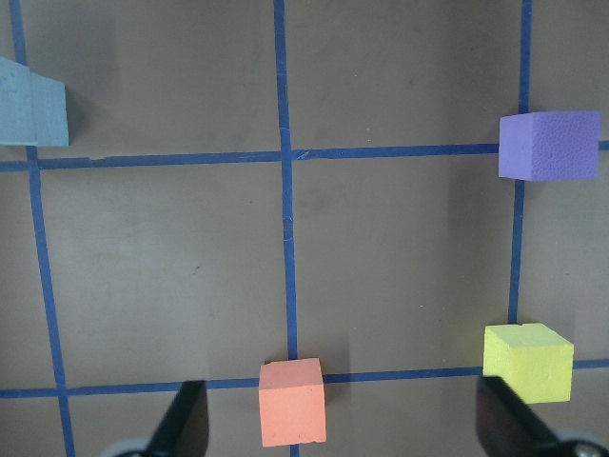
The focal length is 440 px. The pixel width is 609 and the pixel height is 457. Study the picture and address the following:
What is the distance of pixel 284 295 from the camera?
0.459m

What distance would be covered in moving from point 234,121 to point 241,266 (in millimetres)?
144

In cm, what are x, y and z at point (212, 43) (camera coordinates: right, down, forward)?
(-8.8, -17.3, 41.4)

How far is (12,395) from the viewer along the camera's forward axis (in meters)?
0.465

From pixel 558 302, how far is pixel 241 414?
1.186 ft

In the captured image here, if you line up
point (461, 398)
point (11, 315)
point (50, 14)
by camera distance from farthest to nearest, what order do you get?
1. point (461, 398)
2. point (11, 315)
3. point (50, 14)

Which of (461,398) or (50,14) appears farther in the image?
(461,398)

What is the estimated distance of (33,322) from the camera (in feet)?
1.483

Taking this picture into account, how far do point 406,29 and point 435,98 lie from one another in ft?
0.229

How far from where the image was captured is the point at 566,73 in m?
0.432

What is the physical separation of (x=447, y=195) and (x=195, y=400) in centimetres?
37.2

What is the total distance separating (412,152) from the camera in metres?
0.439

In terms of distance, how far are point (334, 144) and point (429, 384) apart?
0.912 feet

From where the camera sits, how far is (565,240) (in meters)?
0.462

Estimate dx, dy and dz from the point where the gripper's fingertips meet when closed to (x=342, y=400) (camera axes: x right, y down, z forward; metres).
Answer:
(0.027, 0.129, 0.321)

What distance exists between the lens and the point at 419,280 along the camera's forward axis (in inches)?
18.20

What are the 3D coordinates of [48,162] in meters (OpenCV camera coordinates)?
(-0.250, -0.064, 0.427)

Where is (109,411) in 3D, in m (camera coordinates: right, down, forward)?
(-0.210, 0.196, 0.472)

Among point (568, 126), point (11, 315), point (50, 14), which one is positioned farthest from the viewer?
point (11, 315)

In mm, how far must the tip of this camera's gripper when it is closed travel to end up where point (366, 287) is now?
305

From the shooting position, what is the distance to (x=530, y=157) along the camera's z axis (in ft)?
1.252

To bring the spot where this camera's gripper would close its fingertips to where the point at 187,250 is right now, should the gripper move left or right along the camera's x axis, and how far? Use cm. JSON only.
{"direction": "left", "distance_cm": 13.1}

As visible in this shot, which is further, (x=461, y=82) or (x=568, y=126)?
(x=461, y=82)

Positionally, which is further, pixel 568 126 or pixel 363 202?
pixel 363 202

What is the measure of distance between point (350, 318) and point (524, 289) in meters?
0.187

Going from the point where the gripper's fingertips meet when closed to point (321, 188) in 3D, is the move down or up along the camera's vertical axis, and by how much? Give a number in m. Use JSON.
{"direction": "up", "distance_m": 0.097}

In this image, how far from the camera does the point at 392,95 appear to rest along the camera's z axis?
429mm
